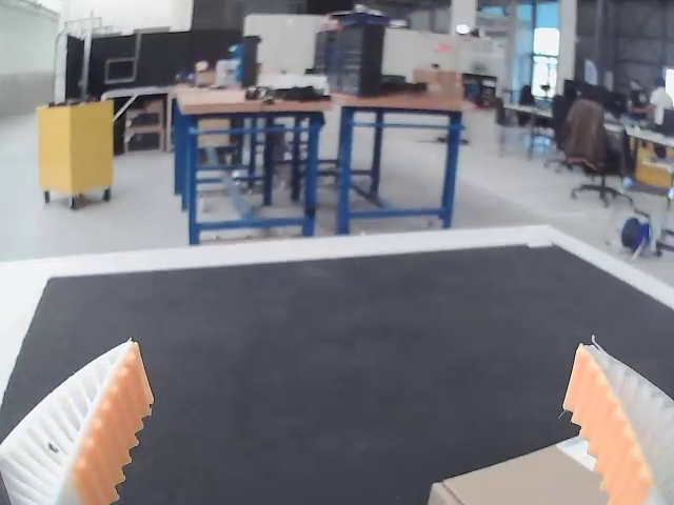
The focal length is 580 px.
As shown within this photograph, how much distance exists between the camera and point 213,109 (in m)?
3.008

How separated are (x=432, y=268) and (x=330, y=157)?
4.623 meters

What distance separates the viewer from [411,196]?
15.591 feet

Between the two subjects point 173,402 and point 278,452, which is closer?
point 278,452

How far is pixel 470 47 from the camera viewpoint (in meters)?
7.989

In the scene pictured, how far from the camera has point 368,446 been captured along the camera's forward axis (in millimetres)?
520

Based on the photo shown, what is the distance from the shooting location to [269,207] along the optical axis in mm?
4351

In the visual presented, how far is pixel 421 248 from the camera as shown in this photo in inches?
44.45

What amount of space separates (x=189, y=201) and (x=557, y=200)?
3.701 metres

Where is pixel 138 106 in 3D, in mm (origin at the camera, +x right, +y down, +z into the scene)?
(-3016, -2099, 7021)

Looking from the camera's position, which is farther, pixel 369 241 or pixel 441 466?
pixel 369 241

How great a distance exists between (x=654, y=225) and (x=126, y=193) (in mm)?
4988

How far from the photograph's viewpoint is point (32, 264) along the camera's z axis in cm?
92.4

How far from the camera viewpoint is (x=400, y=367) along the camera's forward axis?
0.672 metres

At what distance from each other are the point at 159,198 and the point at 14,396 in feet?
15.578

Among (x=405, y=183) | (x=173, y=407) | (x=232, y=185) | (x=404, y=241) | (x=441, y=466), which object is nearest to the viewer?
(x=441, y=466)

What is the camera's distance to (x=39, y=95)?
6.904 meters

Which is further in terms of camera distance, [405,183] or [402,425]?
[405,183]

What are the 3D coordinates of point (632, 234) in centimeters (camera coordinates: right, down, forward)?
(225.5, -24.3, 439.7)

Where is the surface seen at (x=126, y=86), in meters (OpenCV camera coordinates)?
(-3.187, -2.380, 6.915)

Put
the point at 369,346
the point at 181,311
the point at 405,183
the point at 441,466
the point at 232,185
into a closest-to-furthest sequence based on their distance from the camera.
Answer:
the point at 441,466 < the point at 369,346 < the point at 181,311 < the point at 232,185 < the point at 405,183

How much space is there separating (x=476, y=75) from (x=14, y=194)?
647.5 cm

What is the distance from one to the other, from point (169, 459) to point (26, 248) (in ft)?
12.304
